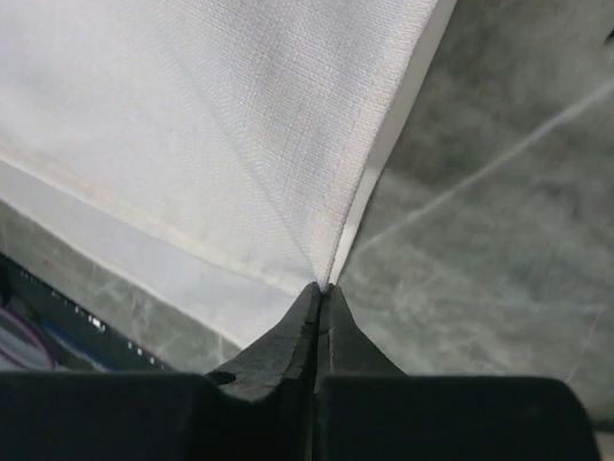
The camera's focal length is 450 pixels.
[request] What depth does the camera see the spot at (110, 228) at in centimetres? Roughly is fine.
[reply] The depth is 34 centimetres.
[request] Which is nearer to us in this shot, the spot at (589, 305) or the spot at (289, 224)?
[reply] Going with the spot at (589, 305).
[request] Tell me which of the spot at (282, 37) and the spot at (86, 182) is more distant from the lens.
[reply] The spot at (86, 182) is further away.
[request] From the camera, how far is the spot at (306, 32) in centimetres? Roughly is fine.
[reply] Roughly 18 centimetres.
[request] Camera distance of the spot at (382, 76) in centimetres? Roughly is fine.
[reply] 17 centimetres or so.
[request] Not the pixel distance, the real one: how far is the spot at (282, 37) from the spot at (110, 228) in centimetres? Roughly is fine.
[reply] Roughly 21 centimetres in a straight line.
